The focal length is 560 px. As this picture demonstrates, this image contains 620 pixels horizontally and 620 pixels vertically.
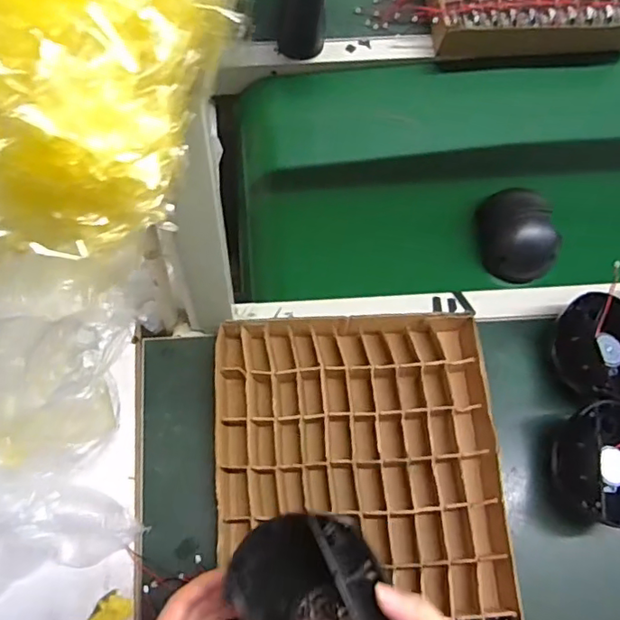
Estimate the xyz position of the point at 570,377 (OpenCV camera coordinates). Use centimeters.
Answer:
(30.9, 8.3, 69.4)

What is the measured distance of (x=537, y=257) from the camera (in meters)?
0.767

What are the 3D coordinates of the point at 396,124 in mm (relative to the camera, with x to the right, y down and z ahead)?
(130, -283, 909)

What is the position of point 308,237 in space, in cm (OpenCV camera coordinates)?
(-0.5, -11.0, 88.9)

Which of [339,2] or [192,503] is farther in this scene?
[339,2]

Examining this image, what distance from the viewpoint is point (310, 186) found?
0.871 metres

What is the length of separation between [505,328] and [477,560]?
0.966 ft

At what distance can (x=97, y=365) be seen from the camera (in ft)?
1.520

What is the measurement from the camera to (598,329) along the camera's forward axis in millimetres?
694

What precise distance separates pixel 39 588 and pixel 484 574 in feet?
1.565

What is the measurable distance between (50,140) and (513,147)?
2.822 feet

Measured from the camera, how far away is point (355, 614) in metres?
0.312

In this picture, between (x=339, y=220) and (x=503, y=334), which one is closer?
(x=503, y=334)

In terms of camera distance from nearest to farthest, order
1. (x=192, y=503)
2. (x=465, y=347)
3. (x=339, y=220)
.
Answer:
(x=192, y=503)
(x=465, y=347)
(x=339, y=220)

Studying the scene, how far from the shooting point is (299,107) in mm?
926

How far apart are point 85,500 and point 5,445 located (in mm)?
109

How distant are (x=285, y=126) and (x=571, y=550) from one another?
71.5 cm

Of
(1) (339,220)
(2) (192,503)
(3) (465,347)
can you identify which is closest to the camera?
(2) (192,503)

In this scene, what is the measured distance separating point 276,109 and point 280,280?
27.5 cm

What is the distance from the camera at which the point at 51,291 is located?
61.0 centimetres

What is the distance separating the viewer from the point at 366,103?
0.923m

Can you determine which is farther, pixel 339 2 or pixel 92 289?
pixel 339 2

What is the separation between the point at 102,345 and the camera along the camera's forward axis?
0.465 m
